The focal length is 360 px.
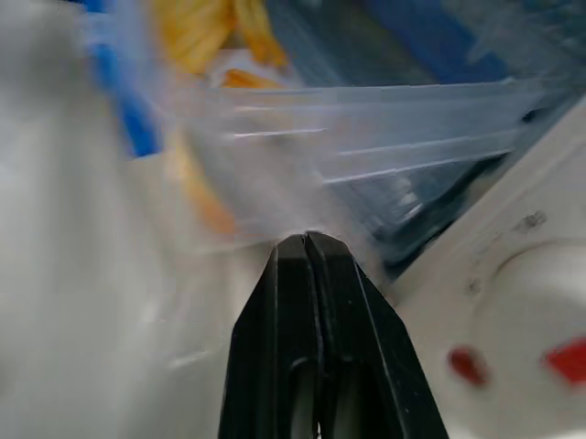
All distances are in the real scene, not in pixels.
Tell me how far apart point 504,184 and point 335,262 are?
0.062 metres

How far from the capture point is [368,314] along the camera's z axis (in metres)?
0.064

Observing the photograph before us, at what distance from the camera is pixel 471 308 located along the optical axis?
4.38 inches

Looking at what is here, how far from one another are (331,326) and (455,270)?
71 millimetres

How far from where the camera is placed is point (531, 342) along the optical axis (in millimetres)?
93

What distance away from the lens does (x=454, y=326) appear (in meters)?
0.118

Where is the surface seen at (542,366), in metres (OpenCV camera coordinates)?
(0.065, 0.038, 0.092)

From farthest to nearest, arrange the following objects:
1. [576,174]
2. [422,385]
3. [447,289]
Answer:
[447,289] → [576,174] → [422,385]

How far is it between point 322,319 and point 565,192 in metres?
0.072

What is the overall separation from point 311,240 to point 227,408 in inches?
1.62

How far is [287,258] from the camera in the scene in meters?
0.076

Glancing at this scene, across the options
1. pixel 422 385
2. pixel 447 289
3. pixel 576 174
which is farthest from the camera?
pixel 447 289

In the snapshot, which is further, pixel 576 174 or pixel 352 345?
pixel 576 174

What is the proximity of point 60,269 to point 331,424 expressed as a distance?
0.137 meters

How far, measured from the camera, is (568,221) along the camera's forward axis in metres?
0.088

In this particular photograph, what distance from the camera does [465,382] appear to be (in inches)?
4.76

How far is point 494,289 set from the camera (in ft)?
0.338

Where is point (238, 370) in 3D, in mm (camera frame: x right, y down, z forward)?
(-8, 25, 58)

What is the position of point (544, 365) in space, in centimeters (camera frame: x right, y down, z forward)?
(6.5, 3.7, 9.1)

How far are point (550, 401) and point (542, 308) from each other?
0.027 meters

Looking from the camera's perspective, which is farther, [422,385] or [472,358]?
[472,358]

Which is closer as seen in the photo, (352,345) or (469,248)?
(352,345)

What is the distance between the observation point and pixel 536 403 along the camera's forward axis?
9.9 centimetres
